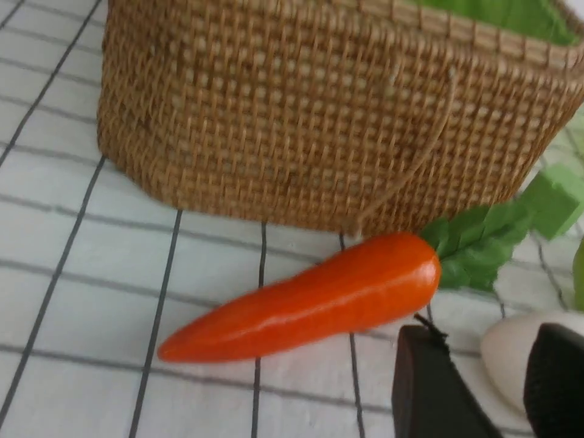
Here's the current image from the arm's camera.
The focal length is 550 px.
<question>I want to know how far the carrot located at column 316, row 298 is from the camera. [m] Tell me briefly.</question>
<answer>Somewhere near 0.252 m.</answer>
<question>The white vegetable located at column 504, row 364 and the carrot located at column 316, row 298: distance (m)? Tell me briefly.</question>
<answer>Estimated: 0.101 m.</answer>
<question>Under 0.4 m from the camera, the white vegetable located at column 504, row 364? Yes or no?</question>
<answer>yes</answer>
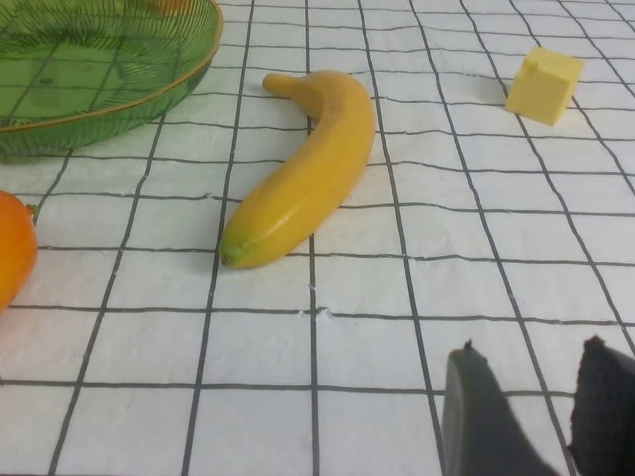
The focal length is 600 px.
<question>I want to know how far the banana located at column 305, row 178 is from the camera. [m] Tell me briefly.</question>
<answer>Somewhere near 0.306 m.</answer>
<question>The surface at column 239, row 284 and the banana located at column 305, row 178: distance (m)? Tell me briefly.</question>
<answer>Estimated: 0.064 m.</answer>
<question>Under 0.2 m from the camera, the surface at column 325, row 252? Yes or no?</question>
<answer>no</answer>
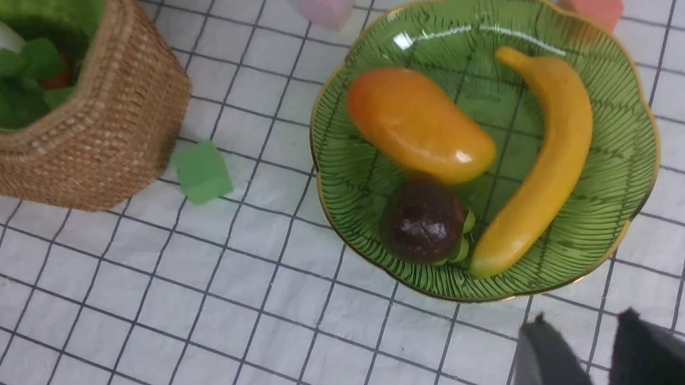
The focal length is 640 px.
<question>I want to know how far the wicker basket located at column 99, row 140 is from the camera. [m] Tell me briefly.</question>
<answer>Somewhere near 0.470 m.</answer>
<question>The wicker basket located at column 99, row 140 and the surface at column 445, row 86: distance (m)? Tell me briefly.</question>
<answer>Estimated: 0.282 m.</answer>
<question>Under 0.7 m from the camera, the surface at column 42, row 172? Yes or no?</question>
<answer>yes</answer>
